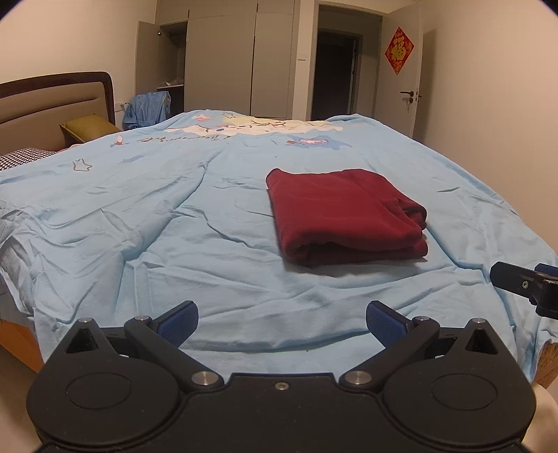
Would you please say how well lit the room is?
Bright and fairly even.

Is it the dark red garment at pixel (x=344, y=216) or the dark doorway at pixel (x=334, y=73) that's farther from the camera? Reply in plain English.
The dark doorway is farther.

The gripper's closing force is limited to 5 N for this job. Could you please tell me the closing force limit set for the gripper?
The gripper's closing force is limited to 5 N.

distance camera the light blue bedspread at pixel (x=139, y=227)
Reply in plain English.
Approximately 12.1 in.

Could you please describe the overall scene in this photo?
The photo shows a bedroom with a large bed covered in light blue fabric, and a folded dark red cloth item lying on top. Black gripper parts are visible along the bottom edge and at the right. In the background there are tall cabinets, a dark doorway and an open door with a red diamond-shaped decoration.

